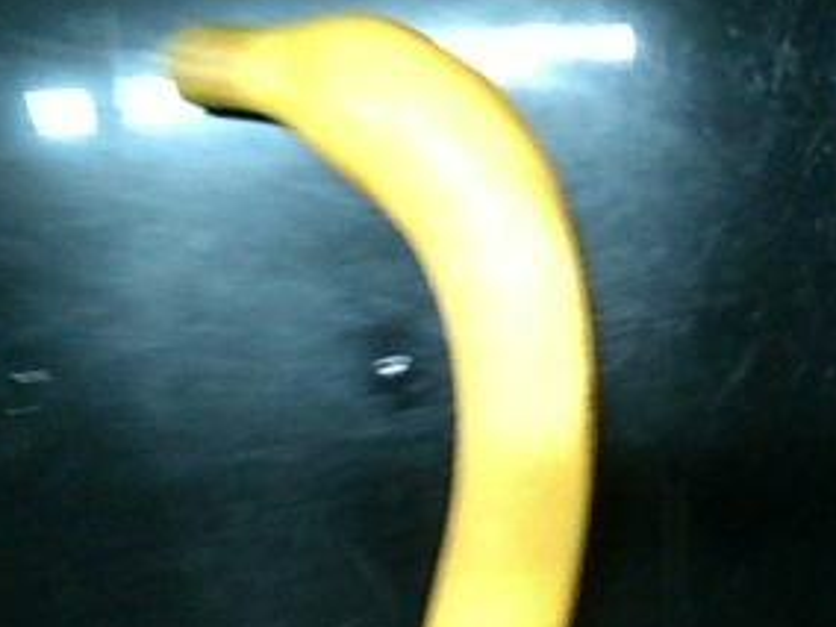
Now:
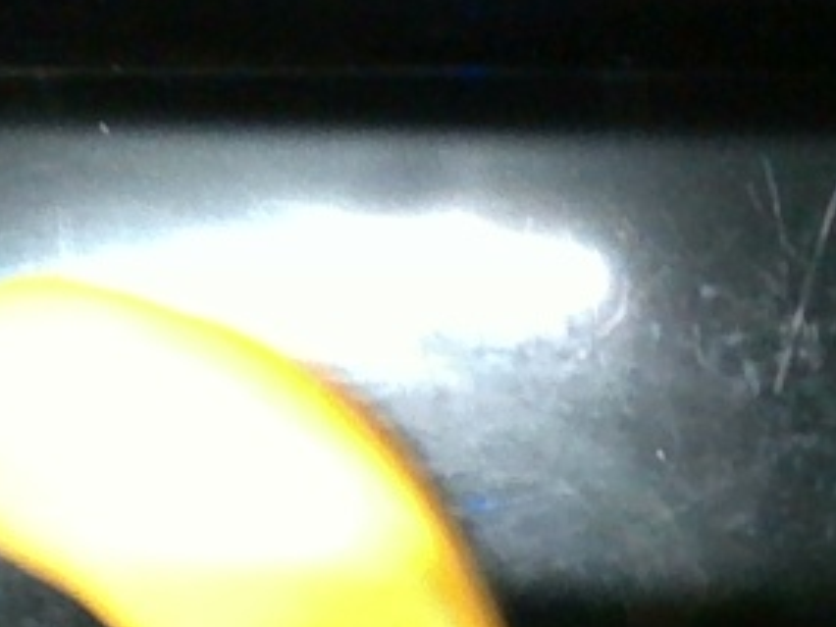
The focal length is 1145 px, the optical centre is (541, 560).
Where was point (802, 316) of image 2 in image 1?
[788, 44]
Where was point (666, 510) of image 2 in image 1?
[713, 165]
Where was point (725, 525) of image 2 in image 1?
[746, 172]
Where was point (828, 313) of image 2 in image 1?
[804, 42]
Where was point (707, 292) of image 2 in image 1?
[733, 33]
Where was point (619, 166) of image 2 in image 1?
out of view
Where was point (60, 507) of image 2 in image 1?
[411, 155]
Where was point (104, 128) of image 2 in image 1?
out of view
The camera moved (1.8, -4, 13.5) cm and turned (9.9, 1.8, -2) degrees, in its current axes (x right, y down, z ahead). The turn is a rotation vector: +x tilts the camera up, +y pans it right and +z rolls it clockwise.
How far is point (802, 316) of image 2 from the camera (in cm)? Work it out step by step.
Same point in image 1: (788, 44)
Lens distortion: small
Corrected for the turn = (788, 44) rotated by (-9.9, -1.8, 2) degrees = (751, 277)
Parallax in x = 751 - 802 = -51 px
Pixels from centre = 751 - 541 = 210 px
Depth = (focal length * move right - pixels from centre * move ahead) / parallax = (1145 * 1.8 - 210 * 13.5) / (-51) = (2061 - 2835) / (-51) = -774 / (-51) = 15.2 cm
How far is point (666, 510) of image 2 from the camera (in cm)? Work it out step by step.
Same point in image 1: (713, 165)
Lens distortion: small
Corrected for the turn = (713, 165) rotated by (-9.9, -1.8, 2) degrees = (680, 382)
Parallax in y = 382 - 510 = -128 px
Pixels from centre = 382 - 560 = -178 px
Depth = (focal length * move down - pixels from centre * move ahead) / parallax = (1145 * (-4) - (-178) * 13.5) / (-128) = (-4580 - (-2403)) / (-128) = -2177 / (-128) = 17.0 cm
